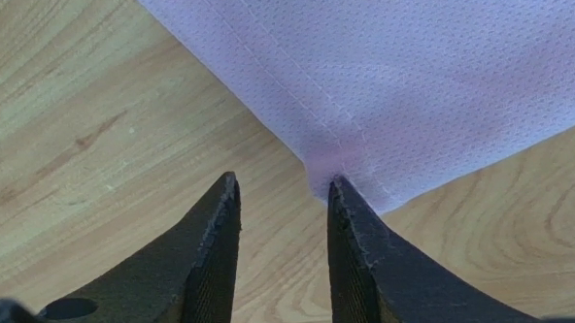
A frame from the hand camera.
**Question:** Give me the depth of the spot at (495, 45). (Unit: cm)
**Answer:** around 13.1 cm

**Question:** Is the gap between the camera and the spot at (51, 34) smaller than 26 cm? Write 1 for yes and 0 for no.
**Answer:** 1

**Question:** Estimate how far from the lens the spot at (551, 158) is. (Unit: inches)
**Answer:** around 5.8 in

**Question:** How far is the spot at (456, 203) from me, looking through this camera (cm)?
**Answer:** around 16.0 cm

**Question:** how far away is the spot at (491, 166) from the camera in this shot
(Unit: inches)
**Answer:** around 5.9 in

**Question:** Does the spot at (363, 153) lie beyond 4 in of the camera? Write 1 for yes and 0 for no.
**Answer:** 1

